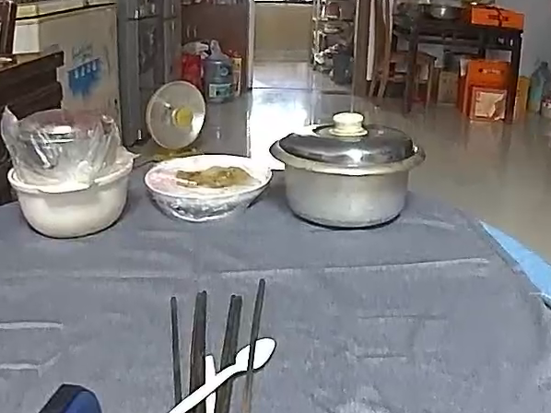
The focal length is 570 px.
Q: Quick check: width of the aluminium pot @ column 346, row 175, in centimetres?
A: around 19.6 centimetres
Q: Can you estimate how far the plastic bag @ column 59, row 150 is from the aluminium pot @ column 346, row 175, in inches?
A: around 15.0 inches
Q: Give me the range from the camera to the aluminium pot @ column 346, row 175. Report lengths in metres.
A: around 0.741 metres
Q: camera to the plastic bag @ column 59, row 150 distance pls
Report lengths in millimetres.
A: around 669 millimetres
